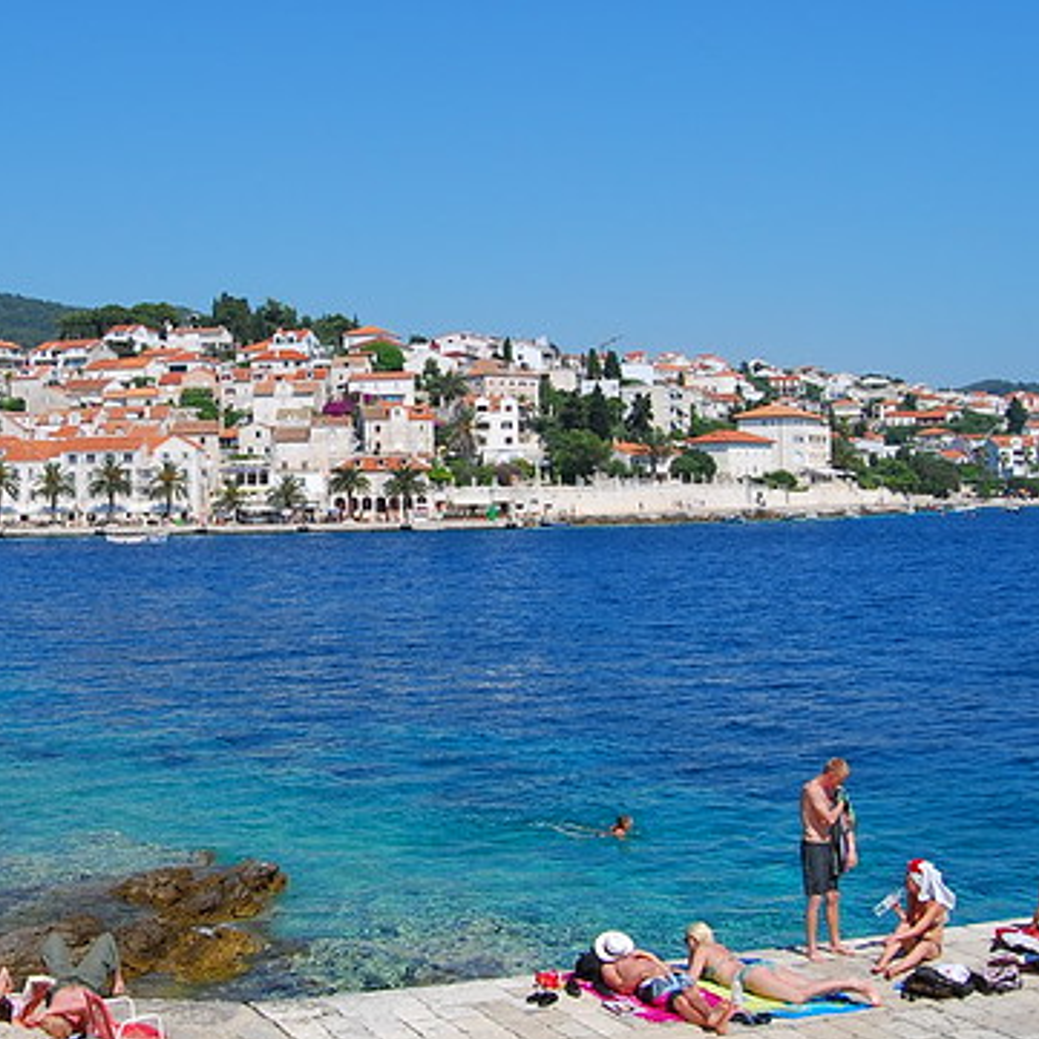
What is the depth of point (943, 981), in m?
8.852
